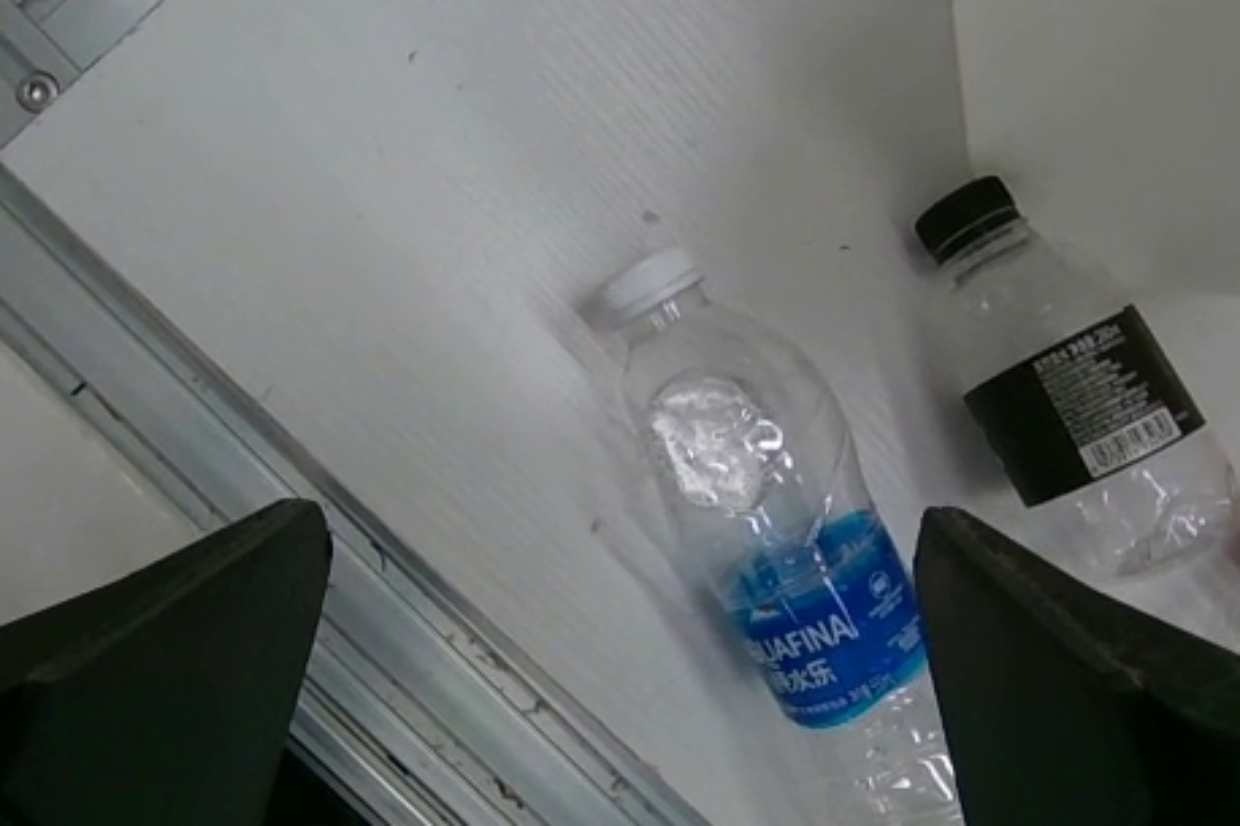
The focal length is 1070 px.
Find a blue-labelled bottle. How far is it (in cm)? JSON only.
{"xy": [778, 532], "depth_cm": 31.2}
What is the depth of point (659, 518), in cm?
35.7
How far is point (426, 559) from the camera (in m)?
0.346
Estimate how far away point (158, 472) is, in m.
0.333
